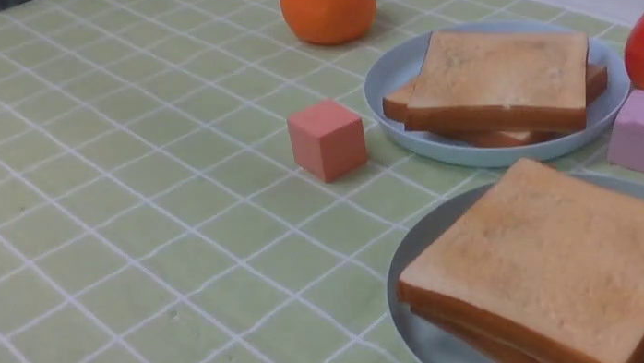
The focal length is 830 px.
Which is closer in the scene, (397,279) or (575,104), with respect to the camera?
(397,279)

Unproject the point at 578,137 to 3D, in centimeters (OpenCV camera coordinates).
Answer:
(16.1, -2.9, 51.6)

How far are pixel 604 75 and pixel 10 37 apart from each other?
514mm

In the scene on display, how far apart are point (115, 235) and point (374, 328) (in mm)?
183

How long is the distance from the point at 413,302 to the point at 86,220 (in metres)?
0.24

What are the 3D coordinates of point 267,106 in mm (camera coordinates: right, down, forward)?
(-39, -54, 629)

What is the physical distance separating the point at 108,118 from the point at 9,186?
0.09m

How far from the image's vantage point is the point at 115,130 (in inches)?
24.69

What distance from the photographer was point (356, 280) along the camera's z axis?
0.46 m

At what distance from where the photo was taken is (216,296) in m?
0.46

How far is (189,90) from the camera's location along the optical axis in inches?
26.22

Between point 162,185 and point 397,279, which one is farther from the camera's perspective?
point 162,185

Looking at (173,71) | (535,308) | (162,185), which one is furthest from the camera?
(173,71)

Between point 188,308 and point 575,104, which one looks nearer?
point 188,308

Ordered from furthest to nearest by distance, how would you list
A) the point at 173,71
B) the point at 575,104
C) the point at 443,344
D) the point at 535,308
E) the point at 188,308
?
the point at 173,71
the point at 575,104
the point at 188,308
the point at 443,344
the point at 535,308

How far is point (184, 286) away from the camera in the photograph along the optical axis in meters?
0.47

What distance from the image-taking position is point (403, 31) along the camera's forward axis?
27.89 inches

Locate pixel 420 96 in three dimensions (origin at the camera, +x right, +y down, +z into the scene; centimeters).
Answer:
(6.4, -5.5, 54.5)

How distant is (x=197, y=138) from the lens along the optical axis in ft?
1.99

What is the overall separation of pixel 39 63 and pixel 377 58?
28.1 centimetres

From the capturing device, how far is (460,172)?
1.736 feet

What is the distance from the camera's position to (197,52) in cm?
71.8

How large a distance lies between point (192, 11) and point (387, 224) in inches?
14.82
